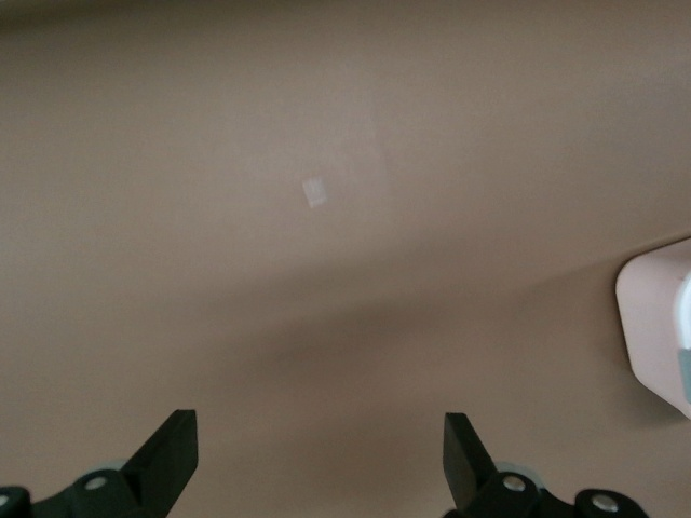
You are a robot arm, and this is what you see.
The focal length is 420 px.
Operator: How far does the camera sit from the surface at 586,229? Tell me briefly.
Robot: About 518 millimetres from the camera.
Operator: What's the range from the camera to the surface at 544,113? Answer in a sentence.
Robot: It's 496 millimetres away.
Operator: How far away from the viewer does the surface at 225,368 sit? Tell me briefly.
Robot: Somewhere near 535 millimetres.
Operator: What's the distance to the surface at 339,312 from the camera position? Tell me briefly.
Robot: 530 millimetres, roughly.
